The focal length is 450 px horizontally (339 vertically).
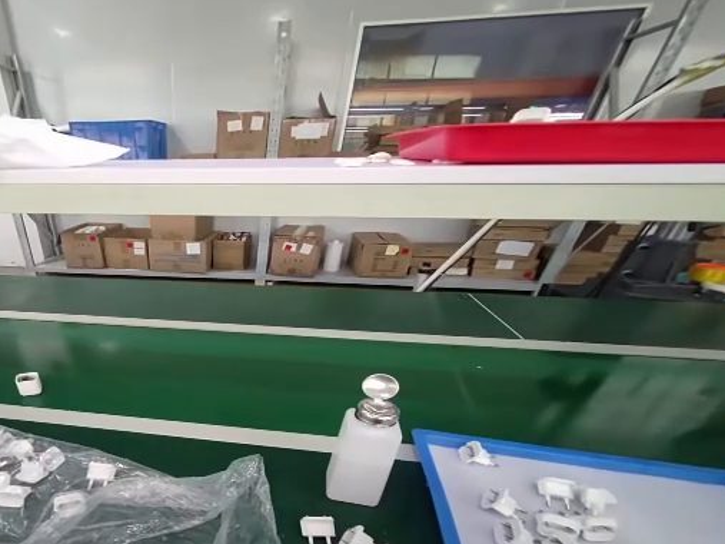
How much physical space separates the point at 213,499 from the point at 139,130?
324.4 cm

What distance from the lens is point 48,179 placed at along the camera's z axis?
45.7 centimetres

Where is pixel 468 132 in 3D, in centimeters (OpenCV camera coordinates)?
(8.2, -16.3, 52.6)

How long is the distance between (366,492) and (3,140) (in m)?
0.633

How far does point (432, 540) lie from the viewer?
448 mm

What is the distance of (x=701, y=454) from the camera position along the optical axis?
123.9 centimetres

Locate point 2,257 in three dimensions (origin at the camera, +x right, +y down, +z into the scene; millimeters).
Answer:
(-2910, -273, 3131)

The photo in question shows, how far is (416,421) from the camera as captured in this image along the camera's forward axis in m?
1.871

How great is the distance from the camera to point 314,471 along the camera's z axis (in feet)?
1.674

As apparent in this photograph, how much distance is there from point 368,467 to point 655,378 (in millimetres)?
1648

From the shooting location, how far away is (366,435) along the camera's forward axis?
458mm

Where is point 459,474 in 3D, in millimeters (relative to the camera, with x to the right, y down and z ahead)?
(116, 319, 562)

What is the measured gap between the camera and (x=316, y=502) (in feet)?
1.608

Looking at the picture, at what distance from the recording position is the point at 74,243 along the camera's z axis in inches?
120.76

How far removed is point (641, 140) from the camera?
1.819ft
